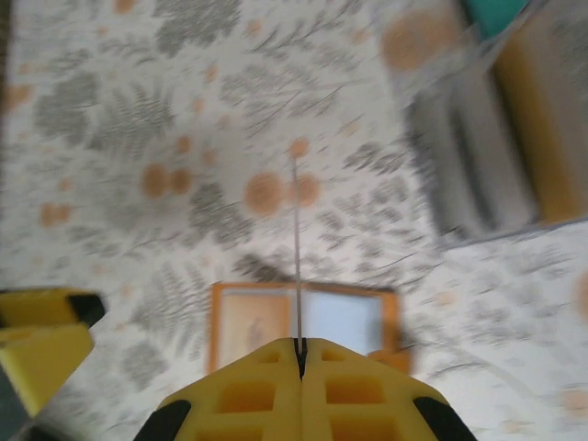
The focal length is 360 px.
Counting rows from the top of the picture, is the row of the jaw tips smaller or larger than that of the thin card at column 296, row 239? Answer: larger
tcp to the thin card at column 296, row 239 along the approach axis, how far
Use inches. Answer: 8 in
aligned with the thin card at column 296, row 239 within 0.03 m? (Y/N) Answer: N
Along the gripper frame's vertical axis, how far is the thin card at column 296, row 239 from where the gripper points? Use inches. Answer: down: 3 in
